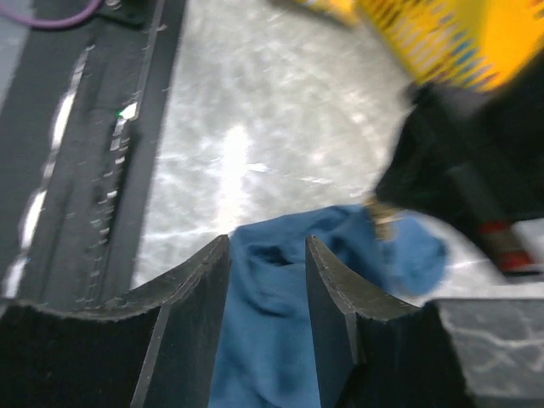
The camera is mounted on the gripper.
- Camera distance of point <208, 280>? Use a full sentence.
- The distance between the lens and point <208, 280> is 103 millimeters.
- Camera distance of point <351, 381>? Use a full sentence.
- The distance between the lens and point <351, 381> is 63 millimeters.
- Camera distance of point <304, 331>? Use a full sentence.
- The distance between the lens and point <304, 331> is 312 millimeters.
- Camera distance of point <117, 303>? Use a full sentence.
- The distance between the lens and point <117, 303> is 75 millimeters.
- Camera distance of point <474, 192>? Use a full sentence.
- The distance between the lens and point <474, 192> is 133 millimeters.
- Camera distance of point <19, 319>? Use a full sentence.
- The distance between the lens and point <19, 319> is 34 millimeters.
